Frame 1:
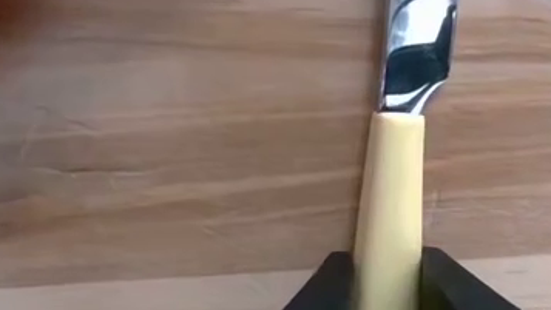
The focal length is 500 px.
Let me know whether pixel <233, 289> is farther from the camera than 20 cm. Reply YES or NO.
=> NO
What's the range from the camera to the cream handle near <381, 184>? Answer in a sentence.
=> It's 9.4 cm away.
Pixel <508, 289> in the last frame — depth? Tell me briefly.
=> 11.0 cm.
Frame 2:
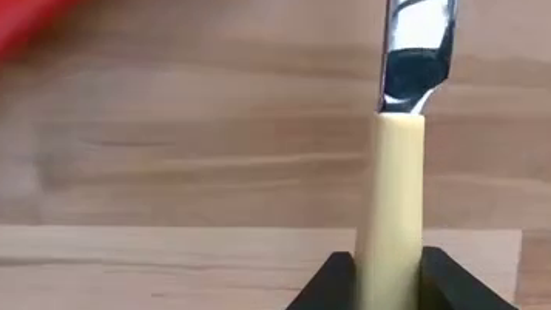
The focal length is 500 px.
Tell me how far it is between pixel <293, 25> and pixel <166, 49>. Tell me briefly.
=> Just about 3.6 cm.
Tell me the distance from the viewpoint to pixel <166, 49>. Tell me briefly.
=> Around 14.1 cm.
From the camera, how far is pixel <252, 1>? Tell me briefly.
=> About 14.1 cm.
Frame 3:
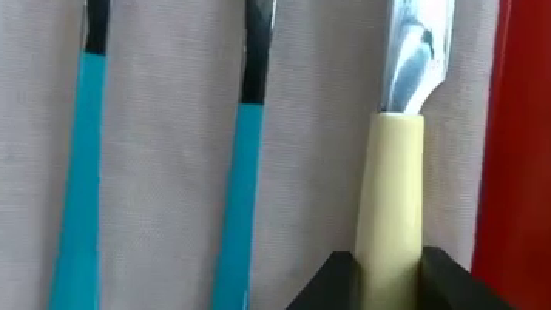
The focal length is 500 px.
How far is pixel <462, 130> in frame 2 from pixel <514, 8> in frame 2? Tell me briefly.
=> Roughly 3.9 cm in a straight line.
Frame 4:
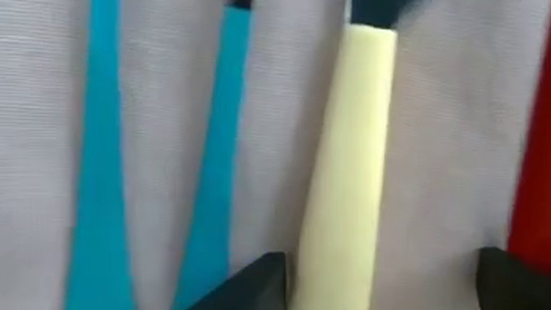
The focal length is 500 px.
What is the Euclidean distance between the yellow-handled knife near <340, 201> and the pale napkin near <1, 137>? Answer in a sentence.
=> They're about 6.6 cm apart.
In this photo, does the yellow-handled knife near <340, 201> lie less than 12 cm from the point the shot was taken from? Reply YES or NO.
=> YES
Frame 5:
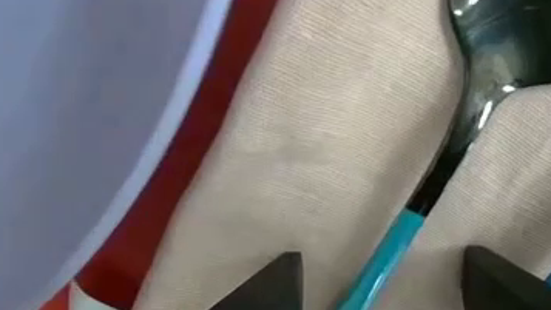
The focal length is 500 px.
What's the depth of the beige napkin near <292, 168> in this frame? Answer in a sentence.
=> That's 9.7 cm.
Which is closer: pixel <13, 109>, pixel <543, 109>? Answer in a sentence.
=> Pixel <543, 109> is in front.
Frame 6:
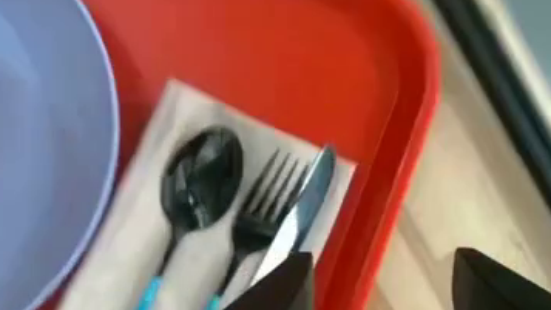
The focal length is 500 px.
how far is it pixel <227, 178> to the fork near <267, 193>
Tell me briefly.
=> approx 2.5 cm
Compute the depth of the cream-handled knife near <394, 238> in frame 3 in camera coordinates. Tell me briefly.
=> Approximately 9.1 cm.
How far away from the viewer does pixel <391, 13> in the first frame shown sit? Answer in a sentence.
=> The depth is 9.1 cm.
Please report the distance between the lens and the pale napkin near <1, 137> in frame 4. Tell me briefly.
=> Close to 10.1 cm.
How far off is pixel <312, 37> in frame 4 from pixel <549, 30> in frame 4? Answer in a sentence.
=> That's roughly 4.4 cm.
